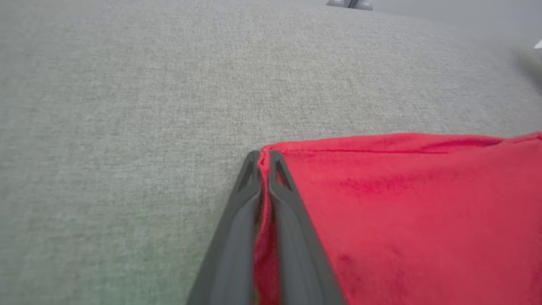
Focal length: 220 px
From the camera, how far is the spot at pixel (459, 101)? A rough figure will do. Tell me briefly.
Roughly 147mm from the viewpoint.
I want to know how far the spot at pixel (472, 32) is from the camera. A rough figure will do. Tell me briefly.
Depth: 201mm.
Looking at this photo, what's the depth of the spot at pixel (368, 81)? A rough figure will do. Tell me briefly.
I'd say 142mm.
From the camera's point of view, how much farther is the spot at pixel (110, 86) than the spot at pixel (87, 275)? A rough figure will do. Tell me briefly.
Just about 37mm.
